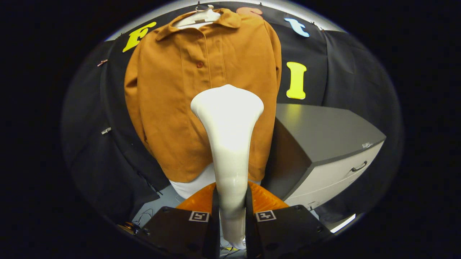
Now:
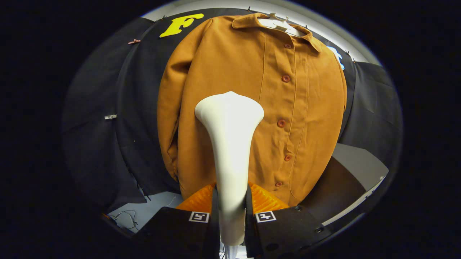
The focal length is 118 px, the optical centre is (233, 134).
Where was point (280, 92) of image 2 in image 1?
[197, 77]
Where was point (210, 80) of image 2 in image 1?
[150, 87]
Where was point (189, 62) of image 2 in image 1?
[136, 78]
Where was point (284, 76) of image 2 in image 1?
[198, 63]
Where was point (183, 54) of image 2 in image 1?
[131, 74]
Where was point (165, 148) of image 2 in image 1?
[143, 138]
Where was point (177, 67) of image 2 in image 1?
[129, 85]
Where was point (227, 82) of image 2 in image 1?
[160, 84]
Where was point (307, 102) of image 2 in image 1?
[224, 76]
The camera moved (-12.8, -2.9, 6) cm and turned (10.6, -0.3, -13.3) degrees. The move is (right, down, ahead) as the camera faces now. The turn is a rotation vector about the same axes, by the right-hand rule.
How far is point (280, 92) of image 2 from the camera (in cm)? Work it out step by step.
Match in image 1: (197, 77)
Lens distortion: too large to triangulate
Estimated depth ~ 18.2 cm
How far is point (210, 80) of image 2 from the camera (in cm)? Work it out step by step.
Match in image 1: (150, 87)
Lens distortion: too large to triangulate
Estimated depth ~ 17.0 cm
